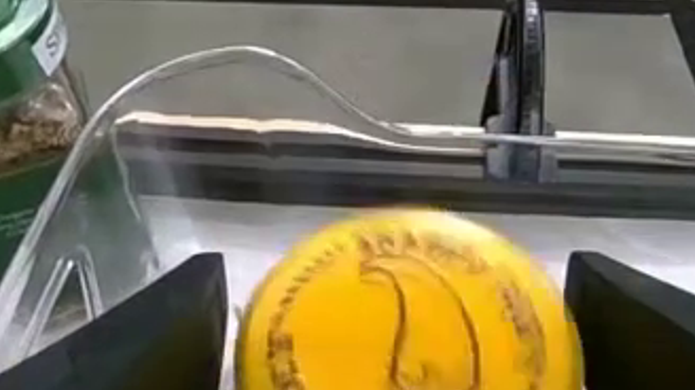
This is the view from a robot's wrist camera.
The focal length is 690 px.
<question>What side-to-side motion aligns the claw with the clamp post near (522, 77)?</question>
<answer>5.5 cm to the right, more or less.</answer>
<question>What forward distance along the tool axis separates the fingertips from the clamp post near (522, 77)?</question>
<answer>That'd be 14.5 cm.</answer>
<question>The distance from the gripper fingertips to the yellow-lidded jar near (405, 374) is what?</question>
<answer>2.6 cm away.</answer>
